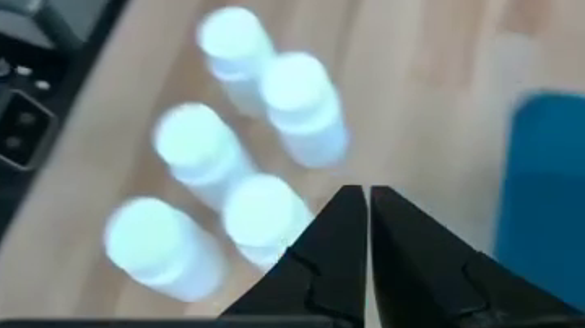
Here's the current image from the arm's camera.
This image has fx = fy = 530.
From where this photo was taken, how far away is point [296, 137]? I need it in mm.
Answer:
296
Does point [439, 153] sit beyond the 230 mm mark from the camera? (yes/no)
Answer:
yes
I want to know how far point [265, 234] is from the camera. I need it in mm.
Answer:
251
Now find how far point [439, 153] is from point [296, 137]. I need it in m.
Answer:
0.092
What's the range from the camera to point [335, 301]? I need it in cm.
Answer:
6.4
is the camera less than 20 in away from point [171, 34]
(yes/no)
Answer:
yes
